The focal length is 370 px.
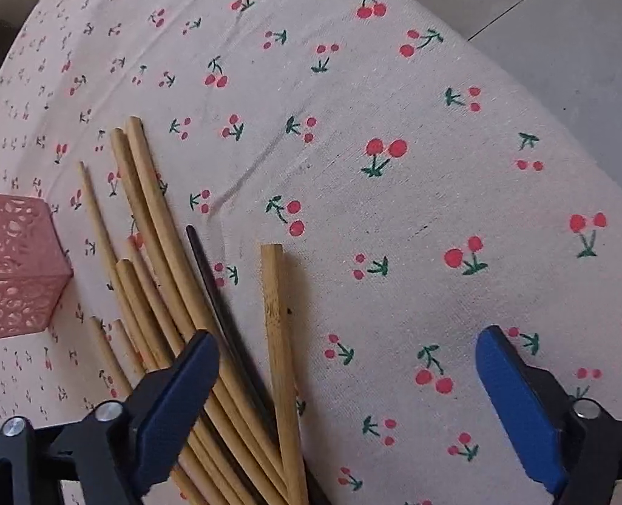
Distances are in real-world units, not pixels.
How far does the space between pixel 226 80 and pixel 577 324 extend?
0.170 m

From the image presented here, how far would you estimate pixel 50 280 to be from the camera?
191 mm

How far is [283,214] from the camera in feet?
0.461

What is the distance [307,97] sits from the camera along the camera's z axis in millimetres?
137

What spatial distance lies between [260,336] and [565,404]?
11.1 cm

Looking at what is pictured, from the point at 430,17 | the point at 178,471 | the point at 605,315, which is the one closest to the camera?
the point at 605,315

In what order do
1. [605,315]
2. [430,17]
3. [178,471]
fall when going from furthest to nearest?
[178,471] → [430,17] → [605,315]

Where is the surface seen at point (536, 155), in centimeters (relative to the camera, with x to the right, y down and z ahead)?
(7.3, -3.2, 10.3)

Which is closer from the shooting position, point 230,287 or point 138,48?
point 230,287

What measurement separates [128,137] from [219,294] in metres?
0.096

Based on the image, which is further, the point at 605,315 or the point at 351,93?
the point at 351,93

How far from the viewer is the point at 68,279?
203 mm

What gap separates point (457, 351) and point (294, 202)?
0.260 feet

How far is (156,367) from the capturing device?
0.163 metres

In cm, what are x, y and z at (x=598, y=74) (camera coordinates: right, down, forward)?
(31.3, -19.6, 28.6)

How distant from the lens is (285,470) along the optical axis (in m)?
0.132

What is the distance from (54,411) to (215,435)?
0.587 feet

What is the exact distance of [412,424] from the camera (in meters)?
0.121

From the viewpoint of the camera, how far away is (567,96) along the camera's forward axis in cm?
30.4

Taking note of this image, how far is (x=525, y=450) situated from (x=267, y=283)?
0.324 ft

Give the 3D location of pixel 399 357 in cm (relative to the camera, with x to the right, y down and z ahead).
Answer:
(3.0, 3.7, 12.3)

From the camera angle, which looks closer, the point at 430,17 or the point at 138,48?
the point at 430,17

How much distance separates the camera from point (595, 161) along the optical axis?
0.098 m
